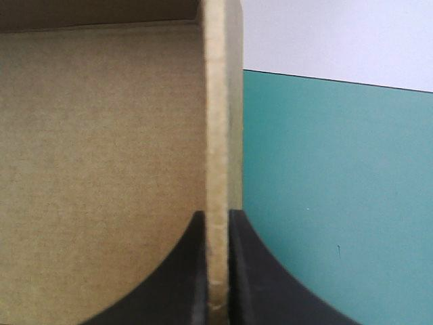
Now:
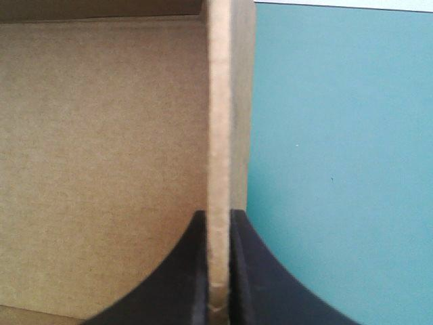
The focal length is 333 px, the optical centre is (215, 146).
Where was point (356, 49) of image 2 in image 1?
[371, 123]
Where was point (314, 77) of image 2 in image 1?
[329, 145]
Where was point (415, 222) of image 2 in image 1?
[417, 300]
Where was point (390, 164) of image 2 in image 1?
[396, 237]
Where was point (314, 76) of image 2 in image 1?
[329, 144]
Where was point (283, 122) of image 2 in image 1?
[295, 184]
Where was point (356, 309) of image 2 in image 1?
out of view
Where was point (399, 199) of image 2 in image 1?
[402, 274]
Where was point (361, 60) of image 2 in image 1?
[376, 133]
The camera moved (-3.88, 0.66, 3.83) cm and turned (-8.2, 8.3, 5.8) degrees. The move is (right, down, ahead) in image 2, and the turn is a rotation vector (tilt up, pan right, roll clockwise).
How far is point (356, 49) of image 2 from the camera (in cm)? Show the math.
In image 1: (371, 123)
Lens distortion: small
Without the rotation = (371, 123) rotated by (8.2, -8.3, -5.8) degrees = (313, 64)
Parallax in x = 313 - 356 = -43 px
Pixels from centre = 313 - 215 = 98 px
Depth = (focal length * move right - pixels from centre * move ahead) / parallax = (333 * (-3.88) - 98 * 3.83) / (-43) = (-1292.04 - 375.34) / (-43) = -1667.38 / (-43) = 38.8 cm
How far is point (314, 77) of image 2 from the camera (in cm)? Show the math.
In image 1: (329, 145)
Lens distortion: small
Without the rotation = (329, 145) rotated by (8.2, -8.3, -5.8) degrees = (275, 89)
Parallax in x = 275 - 314 = -39 px
Pixels from centre = 275 - 215 = 60 px
Depth = (focal length * move right - pixels from centre * move ahead) / parallax = (333 * (-3.88) - 60 * 3.83) / (-39) = (-1292.04 - 229.8) / (-39) = -1521.84 / (-39) = 39.0 cm
